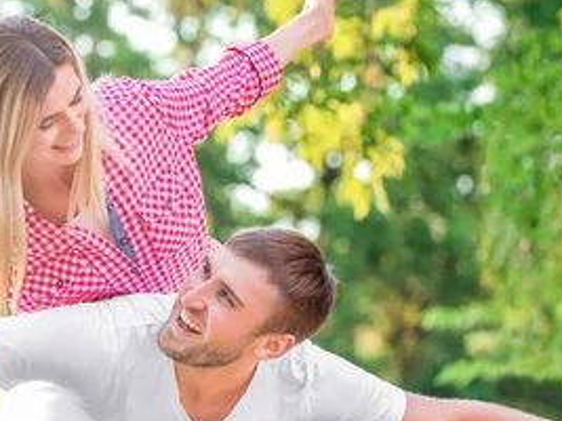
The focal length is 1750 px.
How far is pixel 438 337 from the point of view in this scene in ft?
68.8

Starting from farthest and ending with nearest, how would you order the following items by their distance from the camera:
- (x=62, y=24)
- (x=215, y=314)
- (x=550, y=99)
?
1. (x=62, y=24)
2. (x=550, y=99)
3. (x=215, y=314)

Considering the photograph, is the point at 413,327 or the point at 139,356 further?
the point at 413,327

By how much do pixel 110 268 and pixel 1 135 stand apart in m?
0.41

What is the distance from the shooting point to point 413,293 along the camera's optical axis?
2145cm

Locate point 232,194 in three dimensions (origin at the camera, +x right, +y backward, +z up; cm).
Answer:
(-54, -1949, 18)

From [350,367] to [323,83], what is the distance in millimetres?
3593

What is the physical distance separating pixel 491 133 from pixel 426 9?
1.87 meters

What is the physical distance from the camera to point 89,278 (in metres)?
3.83

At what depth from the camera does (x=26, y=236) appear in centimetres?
367

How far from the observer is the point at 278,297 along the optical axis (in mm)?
3624

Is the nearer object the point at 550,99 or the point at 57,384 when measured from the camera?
the point at 57,384

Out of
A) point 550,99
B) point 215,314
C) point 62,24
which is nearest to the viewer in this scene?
point 215,314

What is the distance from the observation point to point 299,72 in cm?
729

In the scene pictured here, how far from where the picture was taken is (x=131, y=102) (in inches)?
161

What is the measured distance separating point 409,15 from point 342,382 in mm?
3867

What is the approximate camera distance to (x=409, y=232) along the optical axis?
67.8ft

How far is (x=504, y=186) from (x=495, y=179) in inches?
3.3

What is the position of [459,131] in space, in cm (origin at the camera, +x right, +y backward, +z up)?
(98, -970, 43)

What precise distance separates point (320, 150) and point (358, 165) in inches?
6.8

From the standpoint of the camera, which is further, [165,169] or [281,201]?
[281,201]

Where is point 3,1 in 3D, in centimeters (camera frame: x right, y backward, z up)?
(-312, -1961, 235)

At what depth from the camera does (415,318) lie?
21.2 meters
